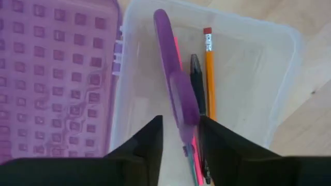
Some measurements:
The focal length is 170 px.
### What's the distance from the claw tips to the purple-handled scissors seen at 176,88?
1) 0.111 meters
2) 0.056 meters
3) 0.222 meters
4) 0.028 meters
4

